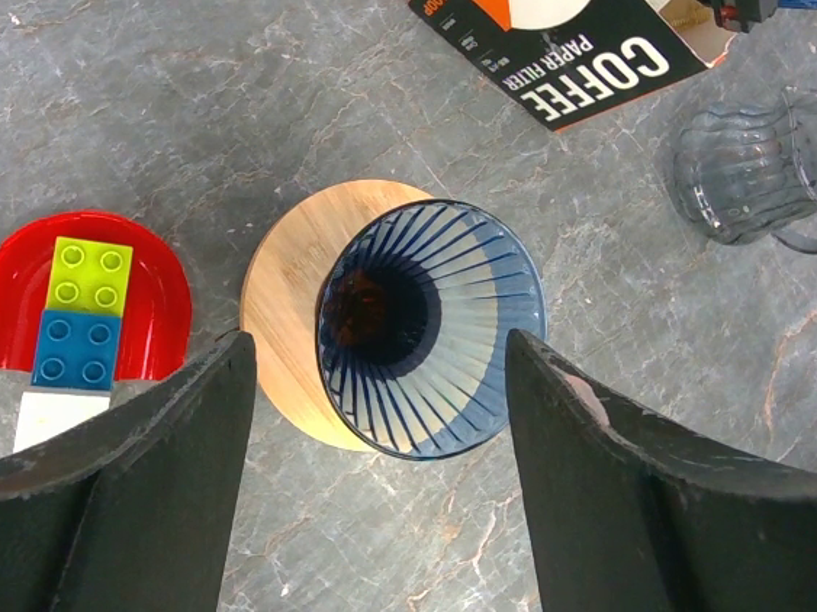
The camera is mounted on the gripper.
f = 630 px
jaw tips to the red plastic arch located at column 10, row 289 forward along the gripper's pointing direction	9.4 centimeters
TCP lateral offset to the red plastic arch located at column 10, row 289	16.9 centimeters left
